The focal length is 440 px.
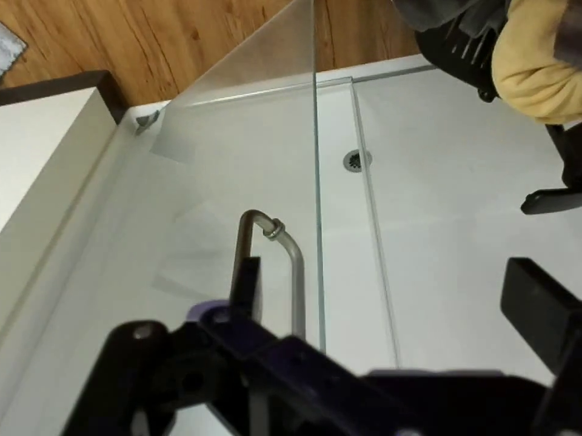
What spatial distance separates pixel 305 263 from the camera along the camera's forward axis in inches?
23.19

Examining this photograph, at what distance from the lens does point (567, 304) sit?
125mm

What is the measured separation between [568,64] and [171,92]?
1339 millimetres

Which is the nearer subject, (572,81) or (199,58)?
(572,81)

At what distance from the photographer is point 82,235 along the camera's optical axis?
114.0 centimetres

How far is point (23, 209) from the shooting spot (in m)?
1.005

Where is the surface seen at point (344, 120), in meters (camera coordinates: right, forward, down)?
(0.181, 1.496, -0.330)

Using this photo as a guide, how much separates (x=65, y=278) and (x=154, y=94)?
936 mm

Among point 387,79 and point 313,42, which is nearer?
point 313,42

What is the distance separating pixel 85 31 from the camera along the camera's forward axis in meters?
1.543

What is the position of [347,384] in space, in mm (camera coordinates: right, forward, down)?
(11, 84, 32)

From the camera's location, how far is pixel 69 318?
0.945 metres

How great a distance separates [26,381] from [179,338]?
916mm

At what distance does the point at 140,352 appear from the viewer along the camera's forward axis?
0.100 meters

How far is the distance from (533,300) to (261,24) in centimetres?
154.5

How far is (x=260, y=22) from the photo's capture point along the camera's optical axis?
1.508 meters

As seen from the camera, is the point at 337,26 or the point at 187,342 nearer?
the point at 187,342
